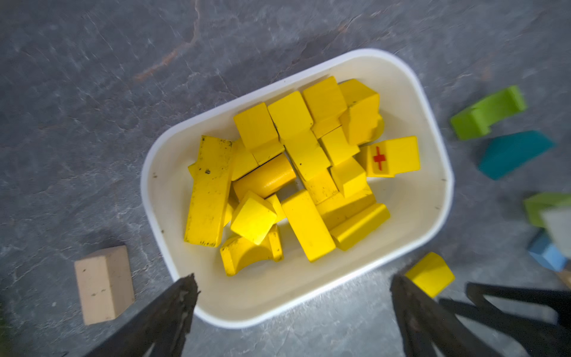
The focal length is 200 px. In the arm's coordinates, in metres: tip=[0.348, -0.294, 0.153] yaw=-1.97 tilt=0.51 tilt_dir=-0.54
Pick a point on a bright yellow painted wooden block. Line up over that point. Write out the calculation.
Bright yellow painted wooden block: pixel (211, 187)
Where the gripper would land: (279, 233)
Gap right in the image ≈ -0.062 m
Gap up in the image ≈ 0.043 m
Image right, in the arm's axes = (cos(yaw), sin(yaw)) = (cos(-1.97), sin(-1.97)) = (-0.389, -0.921)
Image up, in the arm's axes = (-sin(yaw), cos(yaw)) = (0.921, -0.389)
Move = gap right × image right + gap up × image up = -0.062 × (-0.389, -0.921) + 0.043 × (0.921, -0.389) = (0.064, 0.040) m
New position = tip + move = (0.348, -0.294) + (0.064, 0.040) = (0.412, -0.254) m
Length of the move = √(0.064² + 0.040²) = 0.075 m
Lined up before moving (within 0.02 m)? 0.075 ≥ 0.02, so no
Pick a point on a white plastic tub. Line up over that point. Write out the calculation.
White plastic tub: pixel (238, 300)
Where the gripper would land: (279, 233)
Gap right in the image ≈ -0.037 m
Gap up in the image ≈ -0.051 m
Image right, in the arm's axes = (cos(yaw), sin(yaw)) = (cos(-1.97), sin(-1.97)) = (-0.389, -0.921)
Image up, in the arm's axes = (-sin(yaw), cos(yaw)) = (0.921, -0.389)
Move = gap right × image right + gap up × image up = -0.037 × (-0.389, -0.921) + (-0.051) × (0.921, -0.389) = (-0.033, 0.054) m
New position = tip + move = (0.348, -0.294) + (-0.033, 0.054) = (0.315, -0.240) m
Length of the move = √((-0.033)² + 0.054²) = 0.063 m
Lined up before moving (within 0.02 m)? 0.063 ≥ 0.02, so no
